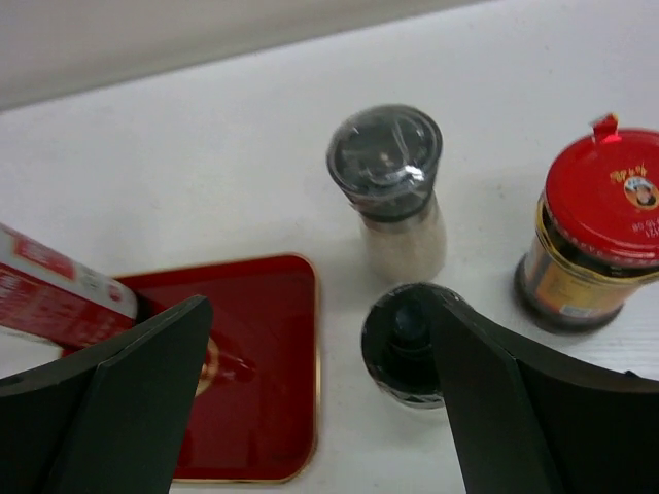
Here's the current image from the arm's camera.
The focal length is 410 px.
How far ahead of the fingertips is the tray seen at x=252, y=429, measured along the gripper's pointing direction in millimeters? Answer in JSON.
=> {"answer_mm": 9}
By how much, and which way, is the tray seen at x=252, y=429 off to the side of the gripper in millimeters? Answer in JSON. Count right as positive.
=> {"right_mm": -52}
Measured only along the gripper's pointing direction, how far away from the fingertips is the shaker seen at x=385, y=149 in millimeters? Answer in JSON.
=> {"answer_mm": 97}
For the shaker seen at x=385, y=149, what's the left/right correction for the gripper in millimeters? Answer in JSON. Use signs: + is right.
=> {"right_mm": 34}
